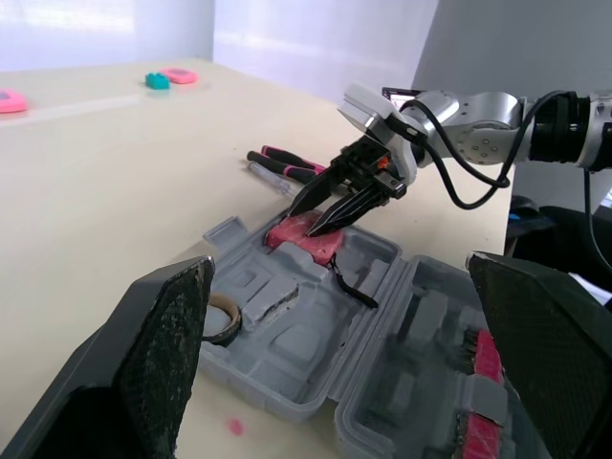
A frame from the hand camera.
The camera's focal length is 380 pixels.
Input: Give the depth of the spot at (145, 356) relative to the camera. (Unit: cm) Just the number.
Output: 6.2
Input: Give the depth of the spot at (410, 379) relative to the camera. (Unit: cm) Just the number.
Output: 22.9
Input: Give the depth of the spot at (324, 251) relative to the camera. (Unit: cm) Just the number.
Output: 30.7
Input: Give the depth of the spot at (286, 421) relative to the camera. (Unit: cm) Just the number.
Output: 19.7
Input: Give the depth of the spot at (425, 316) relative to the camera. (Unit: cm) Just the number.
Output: 27.2
